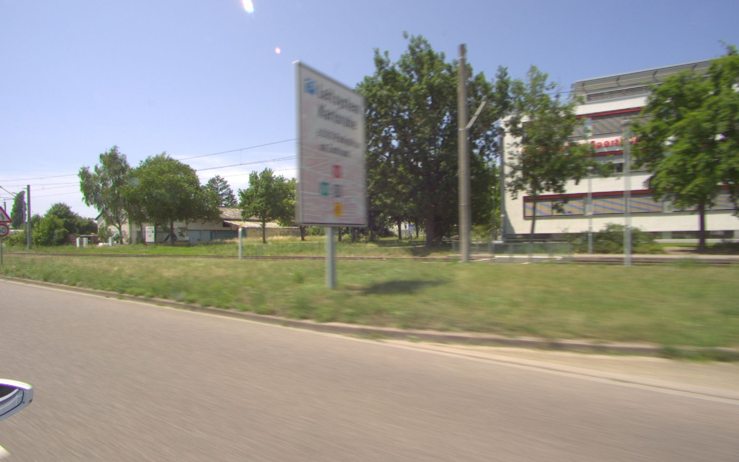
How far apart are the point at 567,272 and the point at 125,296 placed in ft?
38.7

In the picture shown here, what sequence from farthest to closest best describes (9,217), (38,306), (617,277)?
1. (9,217)
2. (617,277)
3. (38,306)

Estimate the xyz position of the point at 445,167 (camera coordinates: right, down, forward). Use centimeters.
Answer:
(485, -387, 2428)

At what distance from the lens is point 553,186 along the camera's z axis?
974 inches

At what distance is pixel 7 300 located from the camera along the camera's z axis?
9.39 meters

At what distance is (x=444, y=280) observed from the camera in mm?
9567

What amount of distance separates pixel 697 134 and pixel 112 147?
58.0 meters

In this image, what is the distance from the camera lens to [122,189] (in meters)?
47.0

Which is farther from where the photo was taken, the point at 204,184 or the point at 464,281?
the point at 204,184

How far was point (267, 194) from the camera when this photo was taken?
5128cm

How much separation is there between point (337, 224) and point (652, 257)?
18069 mm

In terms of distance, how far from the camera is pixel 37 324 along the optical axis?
668 cm

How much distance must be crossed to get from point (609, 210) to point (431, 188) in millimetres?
15980

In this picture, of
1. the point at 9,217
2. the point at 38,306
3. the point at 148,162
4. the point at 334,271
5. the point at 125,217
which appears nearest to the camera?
the point at 38,306

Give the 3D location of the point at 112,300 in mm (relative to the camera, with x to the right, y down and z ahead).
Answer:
(-6295, 1636, 9330)

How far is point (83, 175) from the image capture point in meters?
48.3

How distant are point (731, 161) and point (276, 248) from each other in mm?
26672

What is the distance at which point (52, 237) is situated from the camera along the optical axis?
177ft

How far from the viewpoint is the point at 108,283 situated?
10.6 meters

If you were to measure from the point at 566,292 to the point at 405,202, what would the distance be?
20.1 meters

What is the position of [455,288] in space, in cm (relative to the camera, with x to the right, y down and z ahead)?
(190, 122, 843)

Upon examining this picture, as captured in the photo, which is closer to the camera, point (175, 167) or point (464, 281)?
point (464, 281)

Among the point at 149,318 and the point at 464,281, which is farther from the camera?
the point at 464,281
